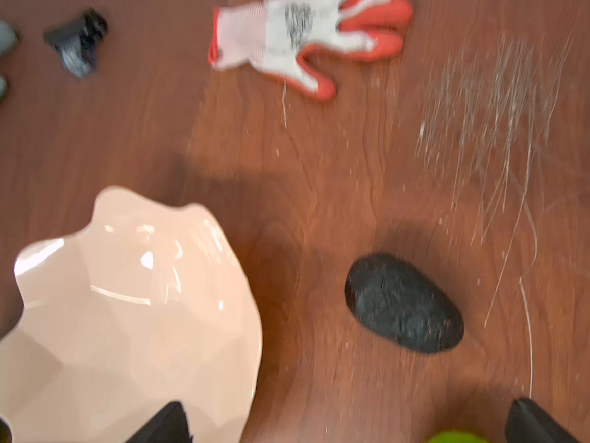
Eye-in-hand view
Prompt: Calculate the distance from the spot at pixel <526, 435> to the pale peach fruit bowl at pixel <117, 348>. Report lengths in centimeters. Format: JSON
Response: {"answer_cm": 36.5}

Prompt: What's the distance to the dark avocado at pixel <402, 304> from the camera position in centimeters? Format: JSON
Response: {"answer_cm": 22.6}

Prompt: Check: the spot at pixel <552, 29> nearer than 20 cm to camera? Format: JSON
Response: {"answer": false}

Prompt: checking depth order, the pale peach fruit bowl at pixel <117, 348> or the spot at pixel <526, 435> nearer the camera? Format: JSON
Response: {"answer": "spot at pixel <526, 435>"}

